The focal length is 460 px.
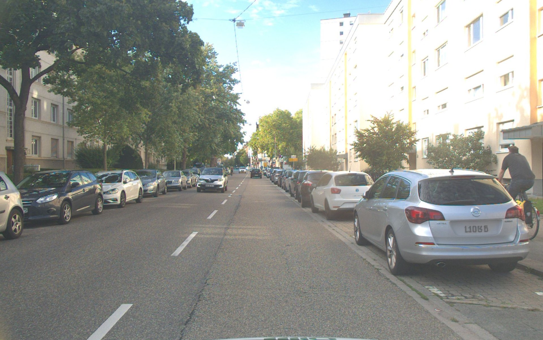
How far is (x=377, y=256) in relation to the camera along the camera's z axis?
8.15 metres

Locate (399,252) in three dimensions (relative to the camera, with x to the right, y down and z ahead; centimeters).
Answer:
(177, 116, 653)

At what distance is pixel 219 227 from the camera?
1193 cm

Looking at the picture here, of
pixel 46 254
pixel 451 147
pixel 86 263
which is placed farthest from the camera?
pixel 451 147

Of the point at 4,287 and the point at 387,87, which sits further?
the point at 387,87

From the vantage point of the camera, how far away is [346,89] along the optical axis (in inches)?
2219

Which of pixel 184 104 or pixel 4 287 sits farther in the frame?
pixel 184 104

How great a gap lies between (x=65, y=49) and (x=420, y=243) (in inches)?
498

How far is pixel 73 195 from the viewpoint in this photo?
12.9m

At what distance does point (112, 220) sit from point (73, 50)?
18.0ft

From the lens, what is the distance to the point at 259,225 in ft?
40.8

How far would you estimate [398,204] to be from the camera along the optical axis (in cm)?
624

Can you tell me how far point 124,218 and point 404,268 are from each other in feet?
30.6

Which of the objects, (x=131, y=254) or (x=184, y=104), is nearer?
(x=131, y=254)

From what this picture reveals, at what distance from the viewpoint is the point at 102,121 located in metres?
31.0

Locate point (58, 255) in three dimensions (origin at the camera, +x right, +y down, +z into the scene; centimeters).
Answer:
(-367, 142, 768)

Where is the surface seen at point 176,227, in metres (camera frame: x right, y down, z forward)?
(-2.57, 1.48, 11.81)

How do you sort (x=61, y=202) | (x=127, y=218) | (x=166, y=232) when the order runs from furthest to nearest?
(x=127, y=218) → (x=61, y=202) → (x=166, y=232)

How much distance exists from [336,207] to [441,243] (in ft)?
26.2

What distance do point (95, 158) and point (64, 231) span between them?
1243 inches

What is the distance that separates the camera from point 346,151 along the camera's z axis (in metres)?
56.3

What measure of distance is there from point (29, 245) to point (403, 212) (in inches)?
274

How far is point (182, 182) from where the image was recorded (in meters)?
32.1
